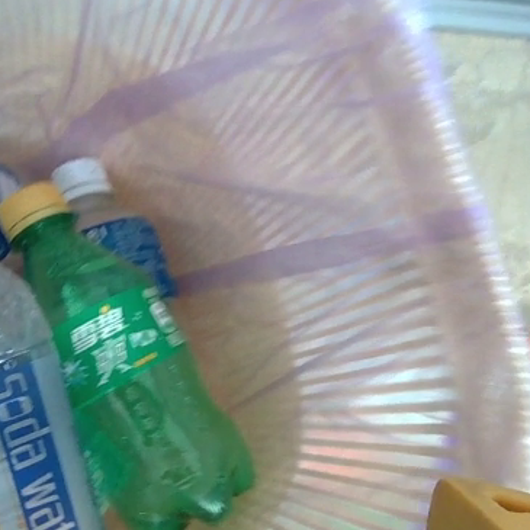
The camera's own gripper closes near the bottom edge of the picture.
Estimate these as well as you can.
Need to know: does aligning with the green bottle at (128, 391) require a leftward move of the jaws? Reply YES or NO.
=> YES
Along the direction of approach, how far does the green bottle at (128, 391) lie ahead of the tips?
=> 11.1 cm from the fingertips.
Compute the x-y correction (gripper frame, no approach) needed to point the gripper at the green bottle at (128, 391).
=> Shift 3.0 cm to the left and 5.5 cm down.
